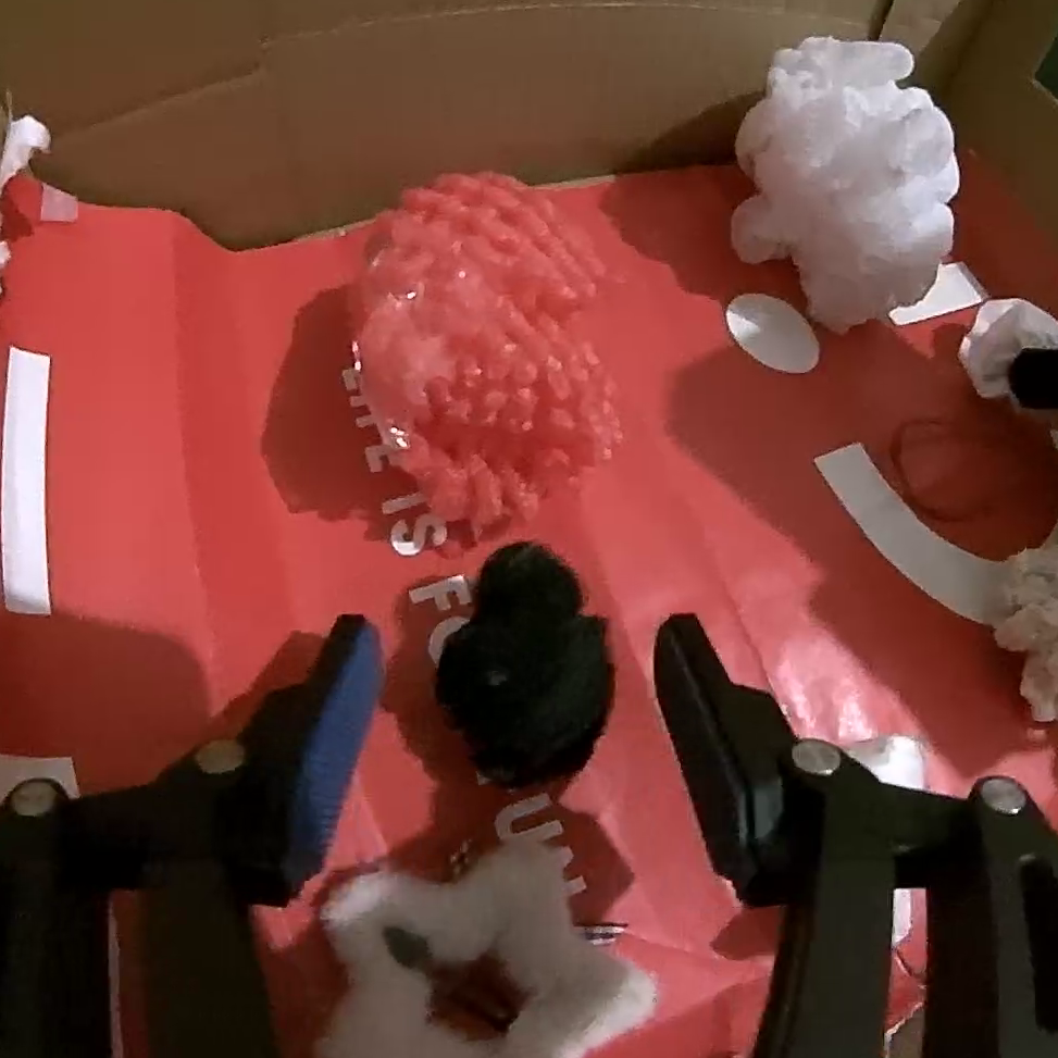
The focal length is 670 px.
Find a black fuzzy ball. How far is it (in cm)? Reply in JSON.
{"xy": [525, 686], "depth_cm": 10.7}
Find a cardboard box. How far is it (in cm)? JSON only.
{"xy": [403, 34], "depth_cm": 14.5}
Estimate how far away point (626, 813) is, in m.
0.124
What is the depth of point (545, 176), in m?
0.208
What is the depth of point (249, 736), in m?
0.083
